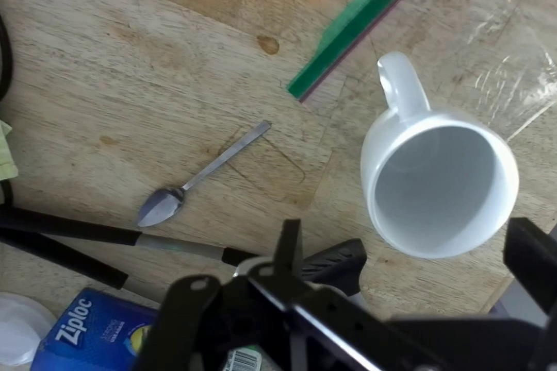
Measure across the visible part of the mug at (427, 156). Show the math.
Physical size ≈ 8.4 cm
Edge pixels: (372, 222), (465, 113)
Apparent size = √((465 − 372)² + (222 − 113)²) = 143 px
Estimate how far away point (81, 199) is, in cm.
34.0
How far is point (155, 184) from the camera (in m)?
0.337
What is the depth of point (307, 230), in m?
0.364
